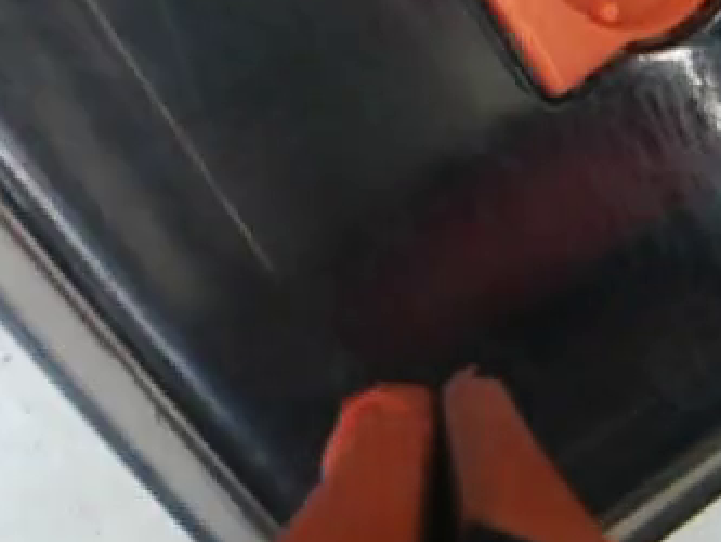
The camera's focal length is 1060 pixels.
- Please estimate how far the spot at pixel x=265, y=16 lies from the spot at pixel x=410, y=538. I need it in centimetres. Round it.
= 14
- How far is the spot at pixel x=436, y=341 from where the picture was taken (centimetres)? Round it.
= 21
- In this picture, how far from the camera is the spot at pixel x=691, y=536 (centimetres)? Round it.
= 24
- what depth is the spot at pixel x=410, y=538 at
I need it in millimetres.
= 85
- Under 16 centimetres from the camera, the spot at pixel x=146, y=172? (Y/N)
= N.
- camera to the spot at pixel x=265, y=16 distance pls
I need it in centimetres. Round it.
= 20
